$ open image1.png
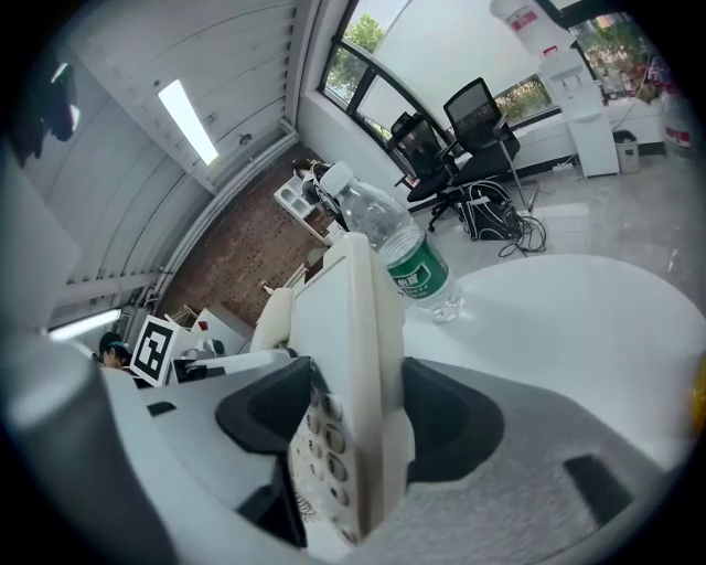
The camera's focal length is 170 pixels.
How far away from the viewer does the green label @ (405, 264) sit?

16 cm.

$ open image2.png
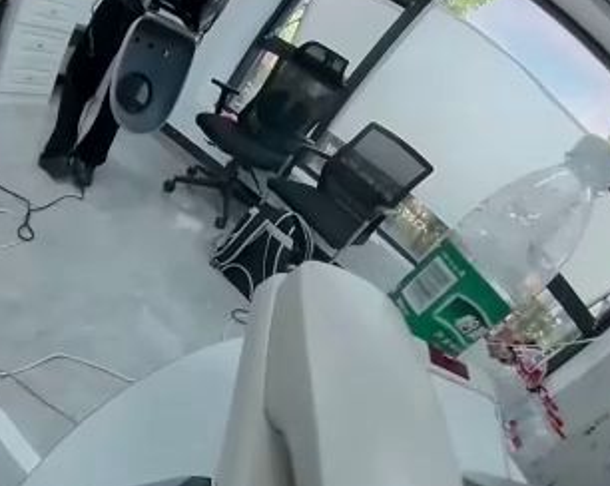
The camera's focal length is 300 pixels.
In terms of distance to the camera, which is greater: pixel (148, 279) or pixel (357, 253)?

Pixel (357, 253).

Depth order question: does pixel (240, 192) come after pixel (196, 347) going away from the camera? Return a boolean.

True

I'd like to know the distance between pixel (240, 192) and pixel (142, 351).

132 cm.

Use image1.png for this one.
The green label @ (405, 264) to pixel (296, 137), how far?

365 cm.

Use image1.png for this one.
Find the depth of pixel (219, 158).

180 cm.

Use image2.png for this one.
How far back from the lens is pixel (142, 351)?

83 cm.

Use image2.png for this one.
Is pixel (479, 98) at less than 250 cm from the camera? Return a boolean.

True

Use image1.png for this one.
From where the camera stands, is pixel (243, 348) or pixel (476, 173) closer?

Pixel (476, 173).

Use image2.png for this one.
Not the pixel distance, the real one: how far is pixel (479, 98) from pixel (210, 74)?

197 cm.

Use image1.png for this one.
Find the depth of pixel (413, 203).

251 cm.

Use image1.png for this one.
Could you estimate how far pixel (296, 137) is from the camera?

250 cm.

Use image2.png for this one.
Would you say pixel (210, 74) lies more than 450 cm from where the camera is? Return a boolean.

False

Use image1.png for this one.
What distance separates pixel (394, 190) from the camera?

253 cm.

